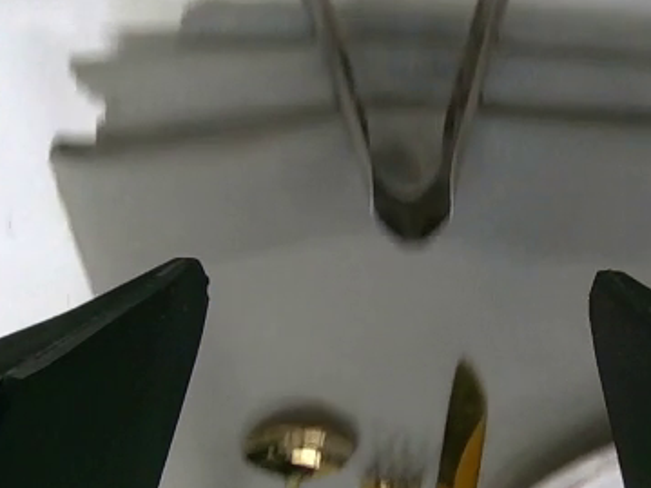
<question>distance camera pixel (624, 227)
(A) 9.1 cm
(B) 19.3 cm</question>
<answer>(B)</answer>
<question>Is distance camera to pixel (347, 479) smaller than 50 cm?
(A) No
(B) Yes</question>
<answer>(B)</answer>
<question>What's nearer the camera in this picture, pixel (245, 245) or pixel (165, 46)?
(A) pixel (245, 245)
(B) pixel (165, 46)</question>
<answer>(B)</answer>
<question>Of pixel (294, 51) and pixel (345, 419), which is a longer way from the camera?
(A) pixel (294, 51)
(B) pixel (345, 419)</question>
<answer>(B)</answer>
<question>Less than 11 cm from the camera: is that where pixel (541, 398) is?
(A) Yes
(B) No</question>
<answer>(B)</answer>
<question>How far are pixel (347, 479) and pixel (165, 46) from each other?
(A) 17.9 cm
(B) 12.7 cm</question>
<answer>(A)</answer>
<question>What is the Euclidean distance between pixel (345, 419) and pixel (541, 398)?
(A) 4.1 cm
(B) 7.0 cm</question>
<answer>(B)</answer>
